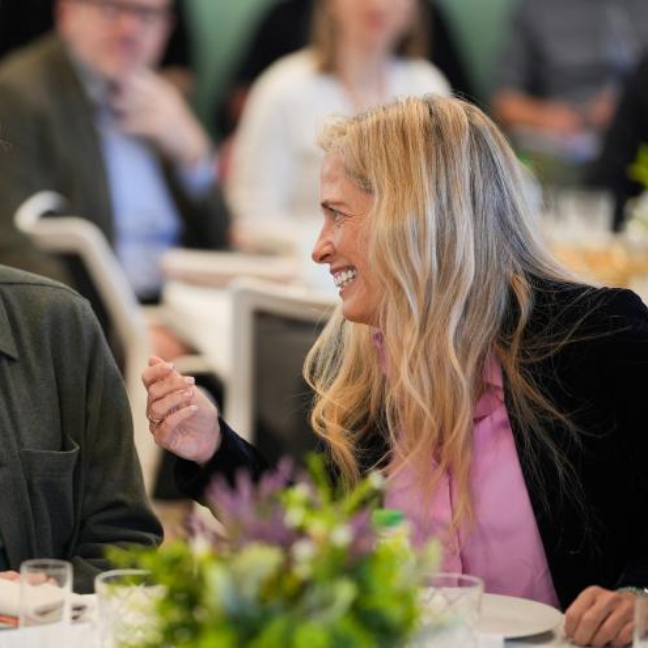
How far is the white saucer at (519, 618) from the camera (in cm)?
438.3
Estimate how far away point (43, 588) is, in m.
4.109
